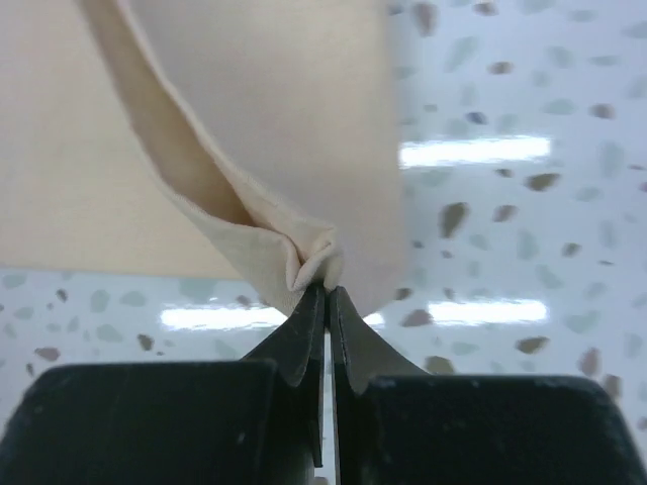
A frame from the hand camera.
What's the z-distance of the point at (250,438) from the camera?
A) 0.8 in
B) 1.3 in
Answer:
B
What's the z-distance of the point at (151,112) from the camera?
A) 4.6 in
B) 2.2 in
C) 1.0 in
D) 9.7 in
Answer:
D
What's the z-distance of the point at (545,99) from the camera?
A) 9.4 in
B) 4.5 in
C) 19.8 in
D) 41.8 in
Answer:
A
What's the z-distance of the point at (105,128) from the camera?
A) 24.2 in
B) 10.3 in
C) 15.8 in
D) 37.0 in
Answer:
B
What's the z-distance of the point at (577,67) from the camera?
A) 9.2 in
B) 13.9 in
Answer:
A
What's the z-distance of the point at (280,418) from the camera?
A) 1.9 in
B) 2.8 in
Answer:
A
